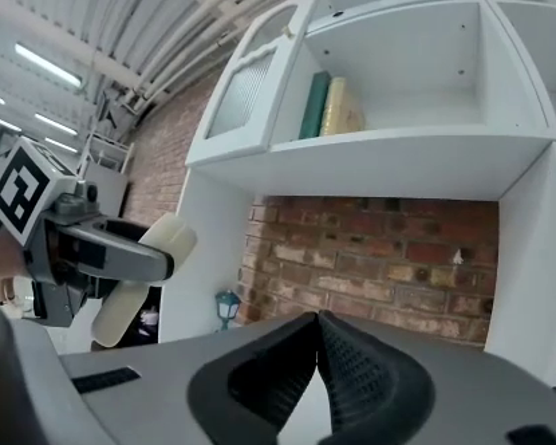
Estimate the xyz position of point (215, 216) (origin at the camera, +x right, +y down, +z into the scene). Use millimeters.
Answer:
(-193, -17, 623)

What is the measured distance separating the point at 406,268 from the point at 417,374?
0.497 meters

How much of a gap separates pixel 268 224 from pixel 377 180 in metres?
0.471

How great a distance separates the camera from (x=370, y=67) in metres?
0.409

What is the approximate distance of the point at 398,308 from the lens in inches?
17.26

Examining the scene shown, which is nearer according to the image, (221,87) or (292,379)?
(292,379)

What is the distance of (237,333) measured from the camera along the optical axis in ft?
0.271

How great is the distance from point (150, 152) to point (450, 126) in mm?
2627

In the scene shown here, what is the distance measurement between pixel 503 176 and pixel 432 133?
0.564 ft

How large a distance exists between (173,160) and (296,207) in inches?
51.53

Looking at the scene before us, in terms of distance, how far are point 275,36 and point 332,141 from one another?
0.480 meters

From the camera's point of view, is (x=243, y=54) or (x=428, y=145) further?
(x=243, y=54)

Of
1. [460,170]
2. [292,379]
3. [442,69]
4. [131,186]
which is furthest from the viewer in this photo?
[131,186]

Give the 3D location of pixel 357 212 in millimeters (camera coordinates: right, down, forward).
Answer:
(229, -28, 557)

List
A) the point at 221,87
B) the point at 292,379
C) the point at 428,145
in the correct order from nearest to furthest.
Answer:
the point at 292,379 → the point at 428,145 → the point at 221,87

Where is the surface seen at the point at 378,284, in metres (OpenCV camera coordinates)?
(0.260, 0.169, 0.483)

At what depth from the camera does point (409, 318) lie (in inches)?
16.39

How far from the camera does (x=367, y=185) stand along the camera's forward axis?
40.3 cm

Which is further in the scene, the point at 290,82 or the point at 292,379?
the point at 290,82

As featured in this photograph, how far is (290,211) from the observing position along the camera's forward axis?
0.712 m

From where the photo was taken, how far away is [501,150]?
0.496 feet

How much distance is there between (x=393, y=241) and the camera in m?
0.478

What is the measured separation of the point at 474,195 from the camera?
0.289 metres
